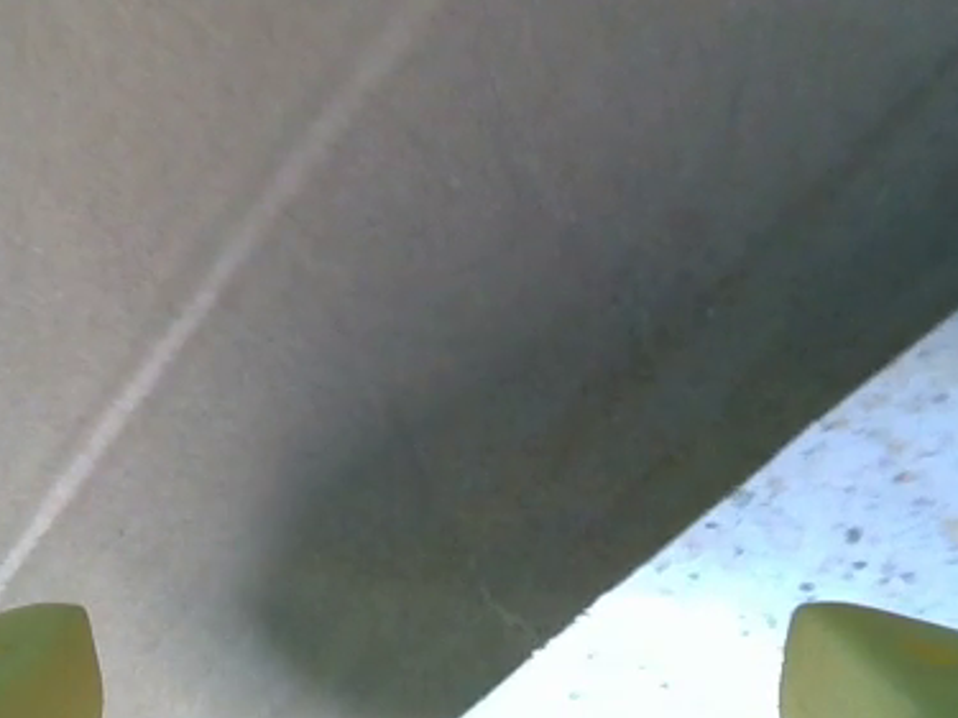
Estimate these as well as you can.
Prompt: Tell me the horizontal and vertical moves to align the end effector with the plain brown cardboard box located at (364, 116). I need it in mm.
Response: Left by 8mm; up by 42mm

Prompt: Teleop check — nudging the hand 17mm forward, would it still be short of the plain brown cardboard box? Yes or no?
Response: Yes

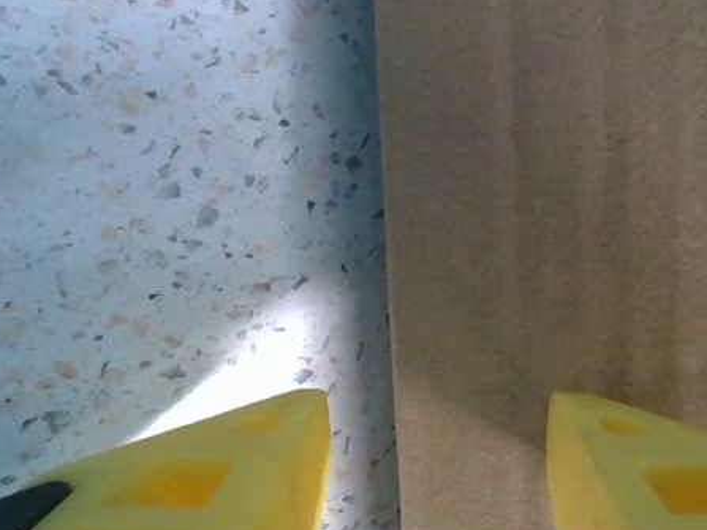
Prompt: Tell me the horizontal and vertical moves to align the end effector with the plain brown cardboard box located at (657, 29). I need it in mm.
Response: Right by 33mm; up by 53mm

Prompt: Teleop check — nudging the hand 50mm forward, would it still be short of the plain brown cardboard box? Yes or no?
Response: No

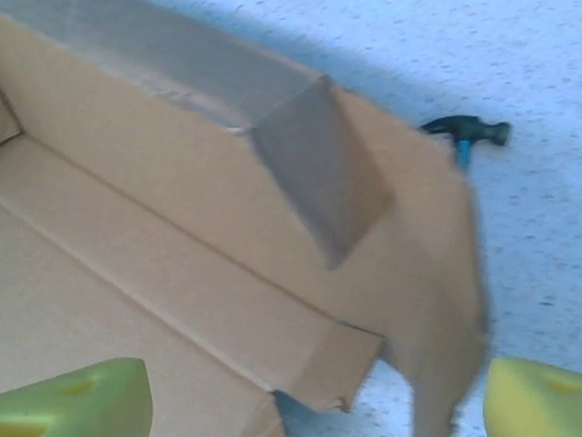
Prompt: Teleop check — nudging the hand 700mm forward, would it still be short of the hammer? Yes or no?
Response: No

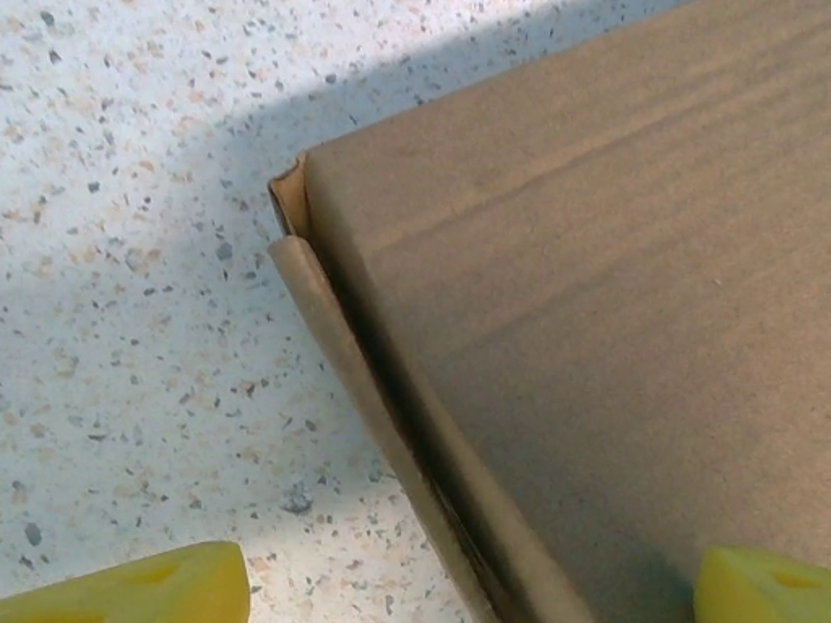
Prompt: Teleop check — nudging the hand 80mm forward, would it still be short of the plain brown cardboard box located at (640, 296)? Yes or no?
Response: No

